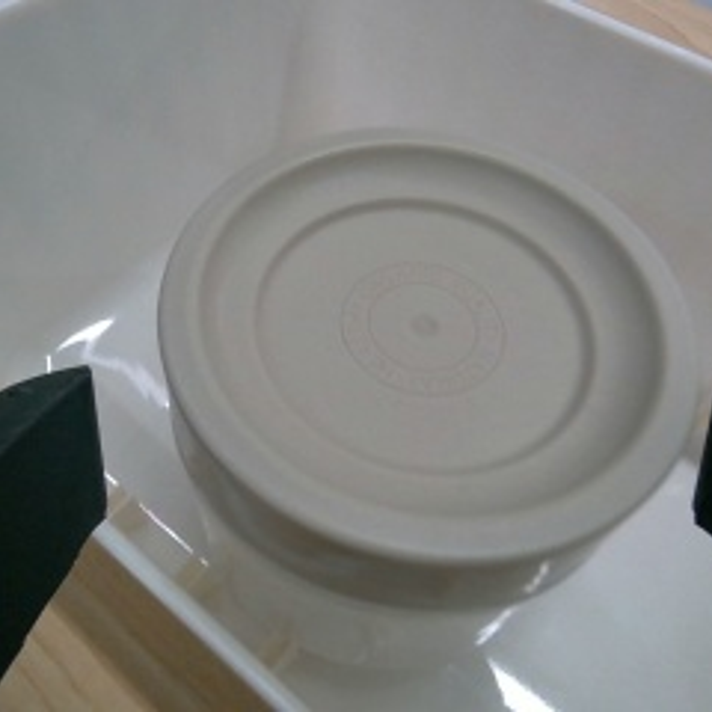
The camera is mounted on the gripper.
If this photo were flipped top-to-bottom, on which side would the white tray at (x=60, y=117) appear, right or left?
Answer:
left
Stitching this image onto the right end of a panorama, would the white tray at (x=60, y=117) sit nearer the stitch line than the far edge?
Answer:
yes
